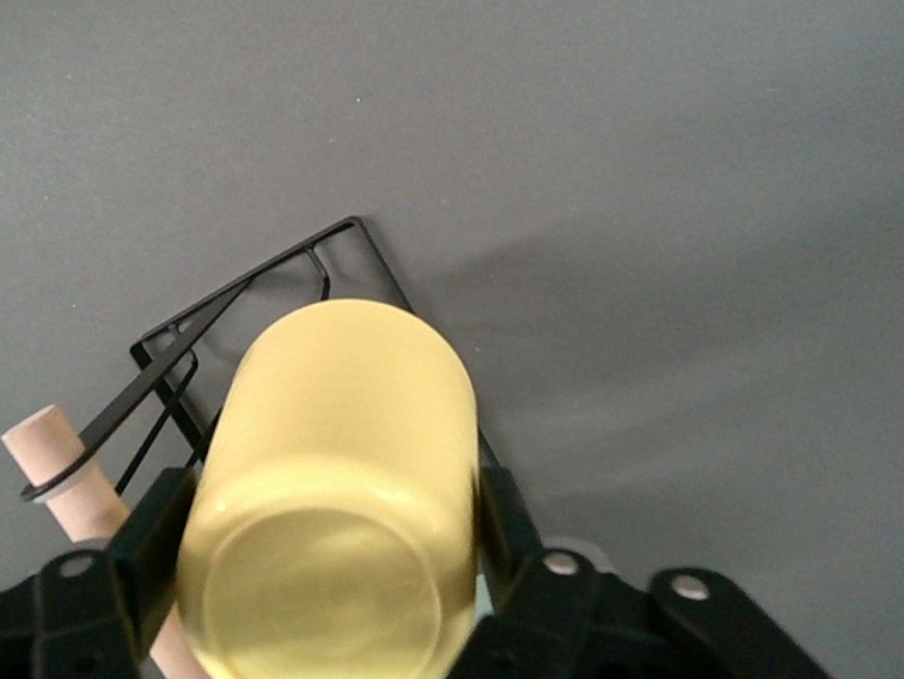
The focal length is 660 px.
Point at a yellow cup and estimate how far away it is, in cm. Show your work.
Pixel: (330, 546)
Edges: (198, 489), (475, 489)
Size in pixels = 475 − 198 = 277 px
Actual size ≈ 5.6 cm
Depth = focal length × actual size / size in pixels = 660 × 5.6 / 277 = 13.3 cm
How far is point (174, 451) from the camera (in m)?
0.347
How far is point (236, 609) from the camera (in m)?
0.125
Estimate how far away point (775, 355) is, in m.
0.315
